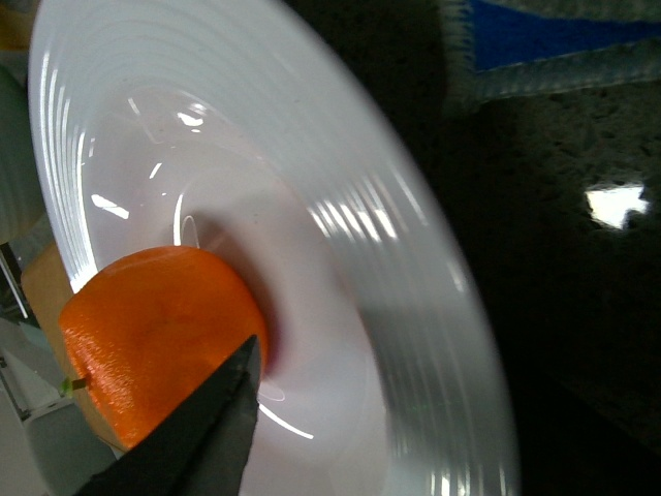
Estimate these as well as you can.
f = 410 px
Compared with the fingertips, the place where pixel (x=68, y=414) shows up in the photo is lower.
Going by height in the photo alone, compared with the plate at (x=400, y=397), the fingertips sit higher.
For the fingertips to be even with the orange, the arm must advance 2.3 cm.
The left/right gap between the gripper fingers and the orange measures 6.2 cm left.
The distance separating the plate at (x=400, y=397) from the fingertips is 2.0 cm.
